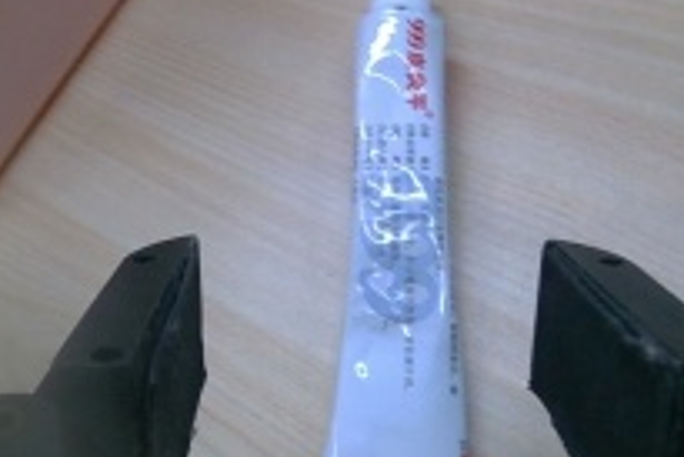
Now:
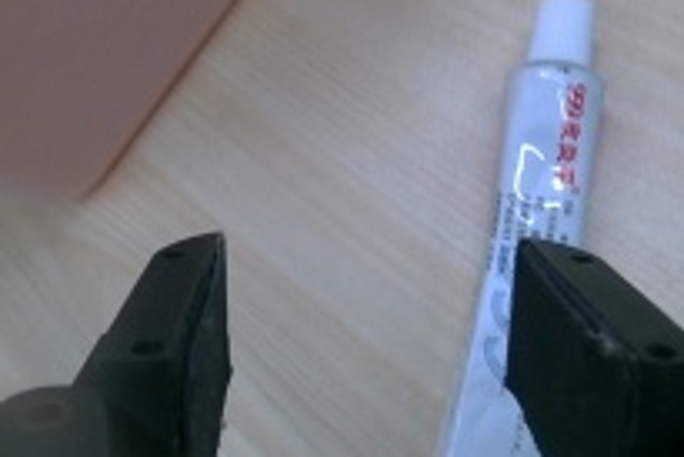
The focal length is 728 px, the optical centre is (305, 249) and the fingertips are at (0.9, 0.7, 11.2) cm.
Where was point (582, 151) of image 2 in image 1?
[430, 79]
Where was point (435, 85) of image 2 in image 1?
[294, 67]
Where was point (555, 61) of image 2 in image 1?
[395, 4]
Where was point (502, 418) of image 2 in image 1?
[387, 356]
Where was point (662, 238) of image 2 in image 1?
[523, 162]
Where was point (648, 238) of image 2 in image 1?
[510, 164]
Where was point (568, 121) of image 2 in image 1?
[413, 52]
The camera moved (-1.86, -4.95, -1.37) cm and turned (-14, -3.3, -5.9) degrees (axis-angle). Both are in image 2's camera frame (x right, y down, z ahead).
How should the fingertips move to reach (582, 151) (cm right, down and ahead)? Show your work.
Same point in image 1: (430, 79)
Lens distortion: small
Without the rotation = (430, 79) rotated by (14, 3.3, 5.9) degrees = (516, -109)
Parallax in y = -109 - 151 = -260 px
Pixels from centre = -109 - 249 = -358 px
Depth = (focal length × move down - pixels from centre × move ahead) / parallax = (728 × (-4.95) - (-358) × (-1.37)) / (-260) = (-3603.6 - 490.46) / (-260) = -4094.06 / (-260) = 15.7 cm
Right of the camera = (x - centre x) × depth / focal length = (582 - 305) × 15.7 / 728 = 6.0 cm
Down from the camera = (y - centre y) × depth / focal length = (151 - 249) × 15.7 / 728 = -2.1 cm
From the fingertips = (right, down, depth) - fingertips = (6.0, -2.1, 15.7) - (0.9, 0.7, 11.2) = (5.1, -2.8, 4.5) cm
If I closed now, would that point be between the fingertips? no
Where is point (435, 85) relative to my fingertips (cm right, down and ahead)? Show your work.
Same point in image 1: (294, 67)
Lens distortion: small
Without the rotation = (294, 67) rotated by (14, 3.3, 5.9) degrees = (368, -137)
Parallax in y = -137 - 85 = -222 px
Pixels from centre = -137 - 249 = -386 px
Depth = (focal length × move down - pixels from centre × move ahead) / parallax = (728 × (-4.95) - (-386) × (-1.37)) / (-222) = (-3603.6 - 528.82) / (-222) = -4132.42 / (-222) = 18.6 cm
Right of the camera = (x - centre x) × depth / focal length = (435 - 305) × 18.6 / 728 = 3.3 cm
Down from the camera = (y - centre y) × depth / focal length = (85 - 249) × 18.6 / 728 = -4.2 cm
From the fingertips = (right, down, depth) - fingertips = (3.3, -4.2, 18.6) - (0.9, 0.7, 11.2) = (2.4, -4.9, 7.4) cm
If I closed now, would that point be between the fingertips? no
